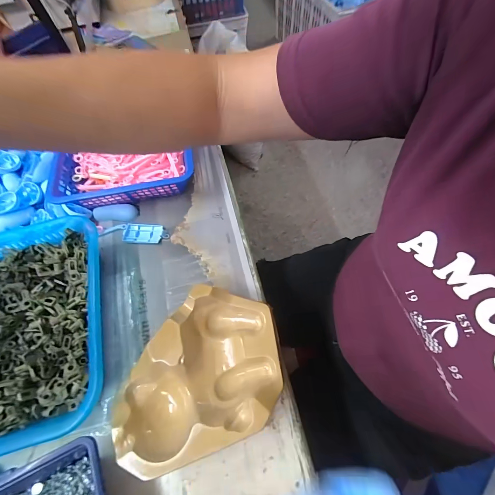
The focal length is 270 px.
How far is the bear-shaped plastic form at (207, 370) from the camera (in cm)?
29.6
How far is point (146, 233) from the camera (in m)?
0.40
